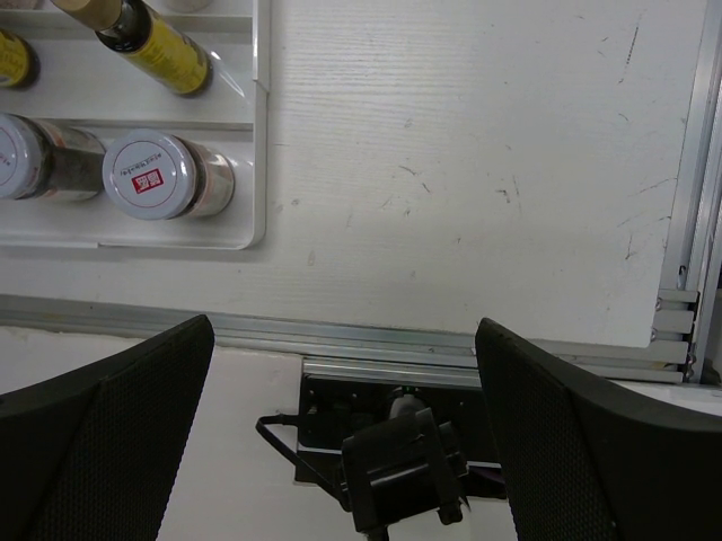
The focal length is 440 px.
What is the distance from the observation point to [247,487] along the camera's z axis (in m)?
0.432

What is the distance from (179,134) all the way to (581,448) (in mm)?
396

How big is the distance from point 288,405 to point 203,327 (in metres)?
0.295

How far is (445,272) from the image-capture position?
0.396 meters

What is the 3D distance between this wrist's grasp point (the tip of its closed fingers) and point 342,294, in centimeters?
25.4

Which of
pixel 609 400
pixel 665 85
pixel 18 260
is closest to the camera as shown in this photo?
pixel 609 400

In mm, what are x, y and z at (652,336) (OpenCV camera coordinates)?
(270, 55, 405)

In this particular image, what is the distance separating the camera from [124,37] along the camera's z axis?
26.6 cm

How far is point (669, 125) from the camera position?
1.204 feet

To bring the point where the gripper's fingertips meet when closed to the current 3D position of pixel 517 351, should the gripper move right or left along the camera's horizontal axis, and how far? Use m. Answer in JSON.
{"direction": "right", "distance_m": 0.046}

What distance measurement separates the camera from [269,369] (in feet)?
1.350

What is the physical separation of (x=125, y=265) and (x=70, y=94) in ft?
0.510

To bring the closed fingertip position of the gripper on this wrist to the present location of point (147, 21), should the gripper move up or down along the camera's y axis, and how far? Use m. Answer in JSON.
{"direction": "up", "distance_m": 0.176}

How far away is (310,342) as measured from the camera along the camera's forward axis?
1.354ft

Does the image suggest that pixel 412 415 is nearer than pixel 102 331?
Yes

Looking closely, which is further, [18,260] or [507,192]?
[18,260]

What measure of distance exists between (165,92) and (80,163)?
0.093 meters

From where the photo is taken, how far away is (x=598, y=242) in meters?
0.385

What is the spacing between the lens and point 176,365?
0.120 m

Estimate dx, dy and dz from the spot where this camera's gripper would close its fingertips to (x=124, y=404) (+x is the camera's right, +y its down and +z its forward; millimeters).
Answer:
(-45, 11, -55)

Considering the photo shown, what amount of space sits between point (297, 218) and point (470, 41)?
20.9cm

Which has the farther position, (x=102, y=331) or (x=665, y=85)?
(x=102, y=331)

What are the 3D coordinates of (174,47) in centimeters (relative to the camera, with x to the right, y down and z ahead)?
(-13.2, -16.2, 30.9)

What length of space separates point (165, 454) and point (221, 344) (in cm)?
31.4

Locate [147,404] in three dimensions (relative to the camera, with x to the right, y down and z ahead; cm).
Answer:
(-5.1, 3.0, 10.4)

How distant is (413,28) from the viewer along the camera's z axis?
1.203 ft

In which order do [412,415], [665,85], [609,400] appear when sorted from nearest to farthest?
[609,400] → [412,415] → [665,85]
